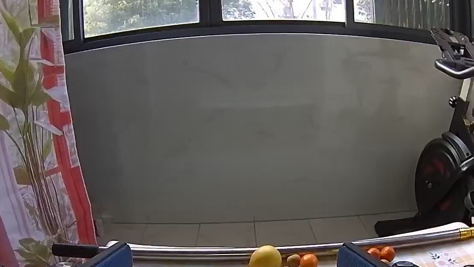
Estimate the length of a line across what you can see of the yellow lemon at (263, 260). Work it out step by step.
Physical span ≈ 6.0 cm
Edges: (250, 260), (281, 260)
Span in pixels = 281 − 250 = 31 px
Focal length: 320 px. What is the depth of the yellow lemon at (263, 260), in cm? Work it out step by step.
Depth = focal length × physical span ÷ span in pixels = 320 × 6.0 ÷ 31 = 61.9 cm
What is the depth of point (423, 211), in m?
1.380
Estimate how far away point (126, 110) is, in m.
1.526
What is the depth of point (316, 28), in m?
1.463
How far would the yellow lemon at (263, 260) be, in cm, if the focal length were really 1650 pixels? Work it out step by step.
Depth = focal length × physical span ÷ span in pixels = 1650 × 6.0 ÷ 31 = 319.4 cm
